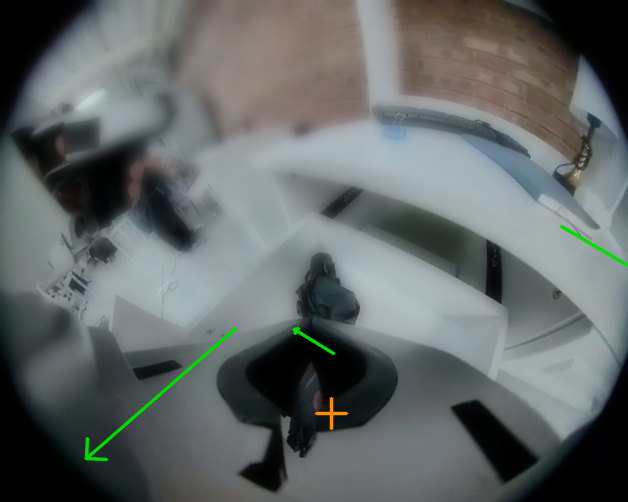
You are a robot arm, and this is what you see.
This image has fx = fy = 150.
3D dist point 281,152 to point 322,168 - 7.8 cm
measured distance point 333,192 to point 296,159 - 20.2 cm
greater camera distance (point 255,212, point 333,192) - point 255,212
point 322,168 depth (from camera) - 11.7 cm
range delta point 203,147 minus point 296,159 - 127.5 cm
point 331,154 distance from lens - 12.5 cm
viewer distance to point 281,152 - 15.8 cm
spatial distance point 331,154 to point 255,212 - 76.9 cm
